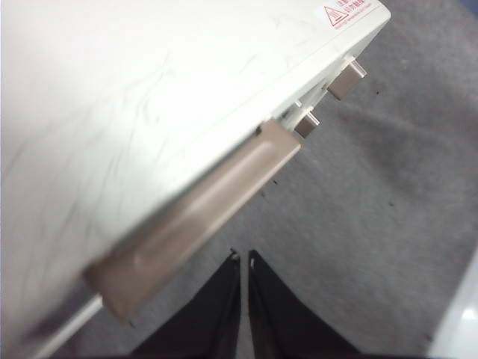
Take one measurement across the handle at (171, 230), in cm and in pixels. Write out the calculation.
Actual size ~ 13.3 cm
Endpoints: (102, 299), (279, 123)
Size in pixels = sqrt((279 - 102)**2 + (299 - 123)**2) = 250 px
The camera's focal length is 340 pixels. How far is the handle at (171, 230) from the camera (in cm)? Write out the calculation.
Depth = focal length * actual size / size in pixels = 340 * 13.3 / 250 = 18.1 cm
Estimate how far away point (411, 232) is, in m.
0.447
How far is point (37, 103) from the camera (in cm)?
15.5
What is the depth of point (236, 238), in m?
0.374
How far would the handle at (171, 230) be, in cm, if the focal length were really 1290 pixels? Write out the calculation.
Depth = focal length * actual size / size in pixels = 1290 * 13.3 / 250 = 68.6 cm
